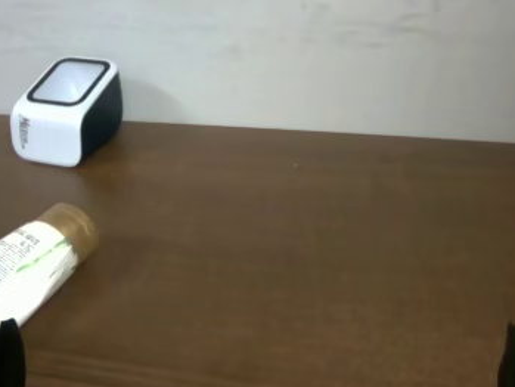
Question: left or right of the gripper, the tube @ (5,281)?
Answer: Confirmed: left.

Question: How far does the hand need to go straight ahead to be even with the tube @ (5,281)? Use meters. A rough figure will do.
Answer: Something like 0.18 m.

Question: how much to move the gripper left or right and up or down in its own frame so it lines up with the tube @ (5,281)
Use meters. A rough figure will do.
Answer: Move the gripper 0.16 m left and 0.12 m down.

